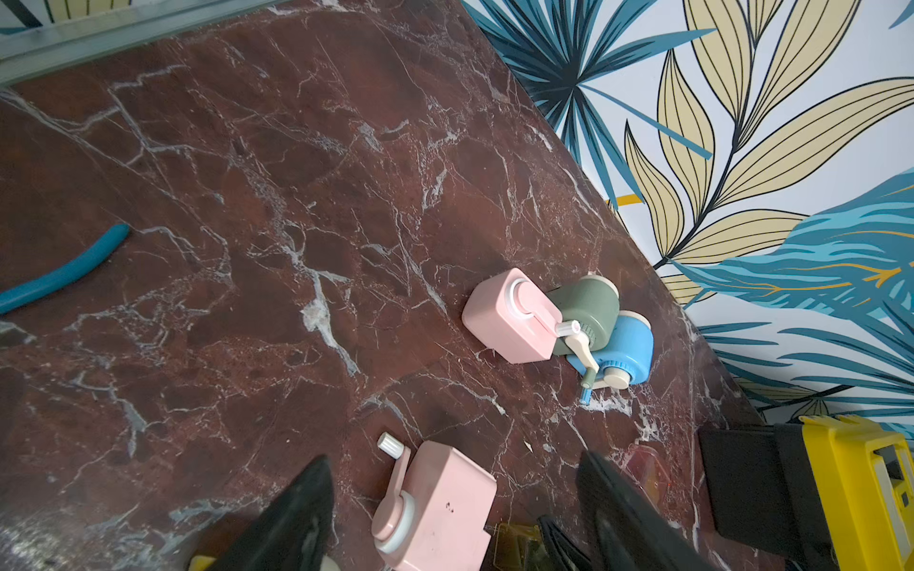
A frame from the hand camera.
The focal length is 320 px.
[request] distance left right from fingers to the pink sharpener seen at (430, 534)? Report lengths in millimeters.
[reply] Just about 18 mm to the left.
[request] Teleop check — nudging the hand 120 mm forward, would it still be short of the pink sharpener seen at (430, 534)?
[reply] No
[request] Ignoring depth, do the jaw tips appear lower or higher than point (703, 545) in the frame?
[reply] The jaw tips are higher in the frame.
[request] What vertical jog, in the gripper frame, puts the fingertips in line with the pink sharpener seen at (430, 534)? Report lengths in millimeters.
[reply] 147 mm down relative to the gripper axis.
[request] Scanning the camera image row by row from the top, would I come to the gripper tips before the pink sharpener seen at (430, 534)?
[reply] Yes.
